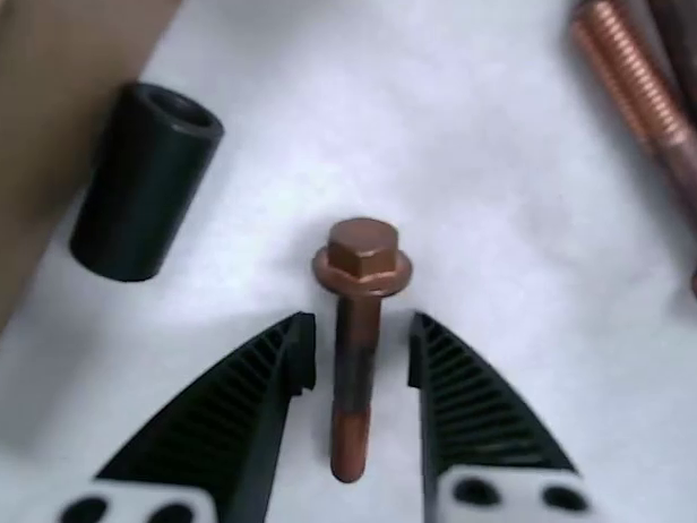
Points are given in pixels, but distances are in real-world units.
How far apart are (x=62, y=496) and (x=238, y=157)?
73 millimetres

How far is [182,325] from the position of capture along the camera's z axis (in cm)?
13.4

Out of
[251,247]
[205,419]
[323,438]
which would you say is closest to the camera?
[205,419]

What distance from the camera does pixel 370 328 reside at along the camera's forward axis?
117 mm

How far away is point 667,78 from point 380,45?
58 mm

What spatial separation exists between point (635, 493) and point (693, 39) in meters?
0.13

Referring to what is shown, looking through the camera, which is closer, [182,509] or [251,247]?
[182,509]

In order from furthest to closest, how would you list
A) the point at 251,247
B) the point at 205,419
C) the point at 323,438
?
the point at 323,438 → the point at 251,247 → the point at 205,419

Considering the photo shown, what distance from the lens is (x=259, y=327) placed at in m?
0.13

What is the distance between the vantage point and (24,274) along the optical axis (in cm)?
12.0

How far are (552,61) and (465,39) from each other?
1.9 centimetres

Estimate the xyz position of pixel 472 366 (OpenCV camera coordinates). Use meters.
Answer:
(0.026, 0.022, 0.108)

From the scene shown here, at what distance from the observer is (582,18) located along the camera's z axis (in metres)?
0.10

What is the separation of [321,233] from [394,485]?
85 mm

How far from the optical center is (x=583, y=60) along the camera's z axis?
0.11m

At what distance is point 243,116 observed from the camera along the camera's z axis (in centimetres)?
11.2

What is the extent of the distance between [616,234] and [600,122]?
0.03 metres

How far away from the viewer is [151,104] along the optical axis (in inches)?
3.63

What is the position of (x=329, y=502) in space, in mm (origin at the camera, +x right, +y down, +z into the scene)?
(-6, 75, 160)

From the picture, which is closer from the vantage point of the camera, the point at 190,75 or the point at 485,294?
the point at 190,75

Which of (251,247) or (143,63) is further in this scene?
(251,247)

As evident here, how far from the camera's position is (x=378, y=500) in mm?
160

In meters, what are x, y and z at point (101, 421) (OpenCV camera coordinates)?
(-0.071, 0.046, 0.147)
